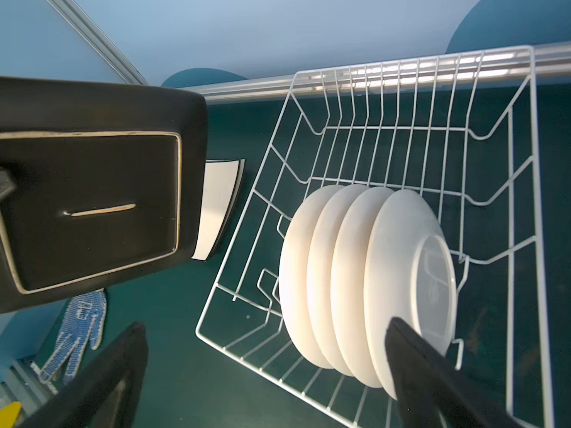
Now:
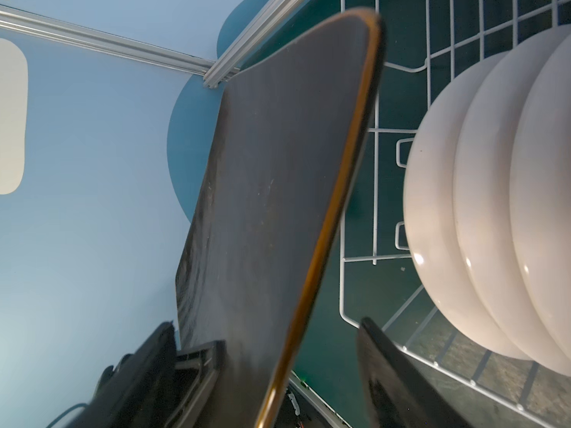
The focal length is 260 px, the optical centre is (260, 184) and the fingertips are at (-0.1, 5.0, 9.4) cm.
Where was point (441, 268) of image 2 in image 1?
[293, 287]
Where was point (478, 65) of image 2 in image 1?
[334, 186]
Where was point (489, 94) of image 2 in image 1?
[337, 197]
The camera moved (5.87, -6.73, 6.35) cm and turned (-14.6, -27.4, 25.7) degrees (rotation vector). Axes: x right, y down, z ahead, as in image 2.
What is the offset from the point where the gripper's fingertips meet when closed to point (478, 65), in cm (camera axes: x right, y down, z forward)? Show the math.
Same point in image 1: (334, 186)
Lens distortion: small, but non-square pixels can throw off triangulation
Depth by eye ≈ 16.1 cm
Right of the camera ≈ 13.6 cm
Down from the camera ≈ -6.9 cm
Offset = (right, down, depth) - fingertips = (13.6, -6.9, 16.1) - (-0.1, 5.0, 9.4) = (13.7, -11.9, 6.7) cm
Would the fingertips close on that exact spot? no
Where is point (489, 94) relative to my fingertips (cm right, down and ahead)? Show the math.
Same point in image 1: (337, 197)
Lens distortion: small, but non-square pixels can throw off triangulation
Depth by eye ≈ 14.1 cm
Right of the camera ≈ 12.5 cm
Down from the camera ≈ -4.6 cm
Offset = (right, down, depth) - fingertips = (12.5, -4.6, 14.1) - (-0.1, 5.0, 9.4) = (12.6, -9.6, 4.7) cm
Would the fingertips close on that exact spot? no
